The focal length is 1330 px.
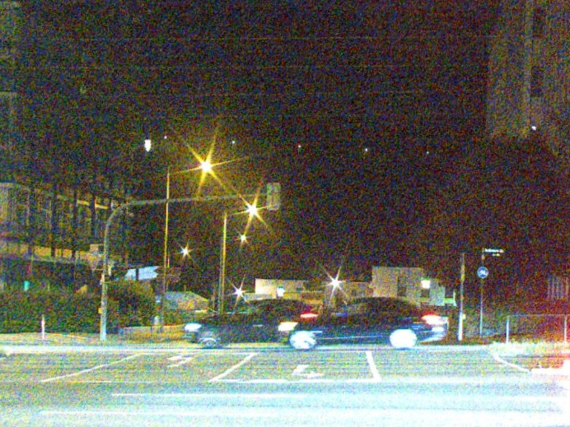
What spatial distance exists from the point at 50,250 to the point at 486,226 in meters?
22.2

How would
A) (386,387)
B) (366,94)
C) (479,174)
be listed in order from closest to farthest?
(386,387)
(366,94)
(479,174)

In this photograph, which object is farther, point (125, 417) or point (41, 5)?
point (41, 5)

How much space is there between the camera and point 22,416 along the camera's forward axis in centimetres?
1728

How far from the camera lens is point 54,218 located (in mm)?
65251

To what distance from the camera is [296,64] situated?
1236 inches

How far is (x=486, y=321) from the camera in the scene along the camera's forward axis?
191 ft

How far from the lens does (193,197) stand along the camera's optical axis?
5317cm

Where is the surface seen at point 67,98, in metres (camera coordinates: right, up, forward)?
(-10.37, 5.27, 66.58)

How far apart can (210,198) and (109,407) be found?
3473 centimetres

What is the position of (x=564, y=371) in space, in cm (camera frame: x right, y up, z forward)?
(307, -165, 1437)

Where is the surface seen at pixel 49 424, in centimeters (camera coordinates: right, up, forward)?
(-275, -238, 1601)

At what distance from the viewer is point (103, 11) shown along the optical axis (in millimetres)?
73030

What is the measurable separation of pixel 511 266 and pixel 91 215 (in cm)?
2608

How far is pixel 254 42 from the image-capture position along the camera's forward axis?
93.0 feet

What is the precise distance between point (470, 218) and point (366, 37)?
31.2 meters

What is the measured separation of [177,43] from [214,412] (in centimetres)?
1249

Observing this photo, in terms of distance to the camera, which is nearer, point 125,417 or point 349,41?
point 125,417

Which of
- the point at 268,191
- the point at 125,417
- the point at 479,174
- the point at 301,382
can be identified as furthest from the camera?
the point at 479,174

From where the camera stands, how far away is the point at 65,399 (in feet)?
66.2

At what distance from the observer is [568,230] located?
53.6m

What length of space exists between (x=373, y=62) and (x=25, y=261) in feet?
106
